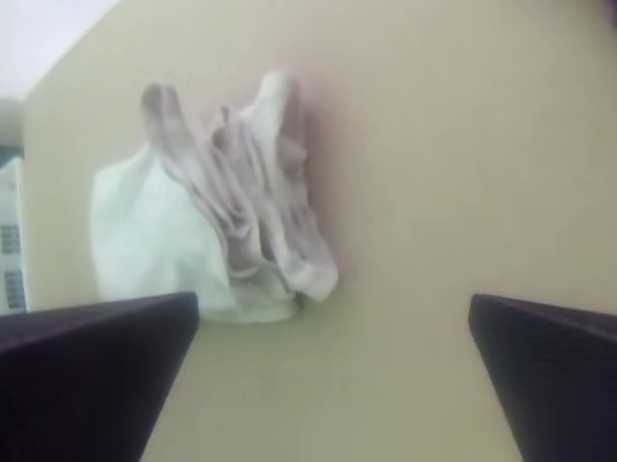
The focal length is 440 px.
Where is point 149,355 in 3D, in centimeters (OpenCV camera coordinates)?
(-3.0, 2.4, 7.6)

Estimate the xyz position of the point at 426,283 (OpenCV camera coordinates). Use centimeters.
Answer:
(7.6, 3.5, 27.8)

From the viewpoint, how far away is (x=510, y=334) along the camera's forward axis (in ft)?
0.28

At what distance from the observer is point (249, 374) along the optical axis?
0.38 m

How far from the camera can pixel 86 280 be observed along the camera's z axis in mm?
558

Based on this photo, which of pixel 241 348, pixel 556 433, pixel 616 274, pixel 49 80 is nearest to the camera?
pixel 556 433

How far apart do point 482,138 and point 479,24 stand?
7.6 cm

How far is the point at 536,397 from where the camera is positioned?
75 millimetres

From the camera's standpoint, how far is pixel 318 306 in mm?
328

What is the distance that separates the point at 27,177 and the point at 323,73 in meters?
0.68

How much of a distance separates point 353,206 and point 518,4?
0.18 metres

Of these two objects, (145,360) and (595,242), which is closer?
(145,360)

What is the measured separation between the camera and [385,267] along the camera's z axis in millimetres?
293

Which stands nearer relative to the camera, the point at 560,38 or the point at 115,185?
the point at 560,38

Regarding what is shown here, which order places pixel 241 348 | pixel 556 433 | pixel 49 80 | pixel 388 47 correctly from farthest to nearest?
pixel 49 80
pixel 241 348
pixel 388 47
pixel 556 433

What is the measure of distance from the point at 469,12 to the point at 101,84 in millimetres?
474

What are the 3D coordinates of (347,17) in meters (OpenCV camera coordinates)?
(0.028, -0.159, 0.299)

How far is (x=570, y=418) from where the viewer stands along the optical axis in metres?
0.06

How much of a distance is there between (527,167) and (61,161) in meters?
0.63

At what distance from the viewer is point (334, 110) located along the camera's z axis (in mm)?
310

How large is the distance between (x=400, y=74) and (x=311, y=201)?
114 millimetres

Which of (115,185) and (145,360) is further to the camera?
(115,185)

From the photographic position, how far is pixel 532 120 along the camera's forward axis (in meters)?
0.23
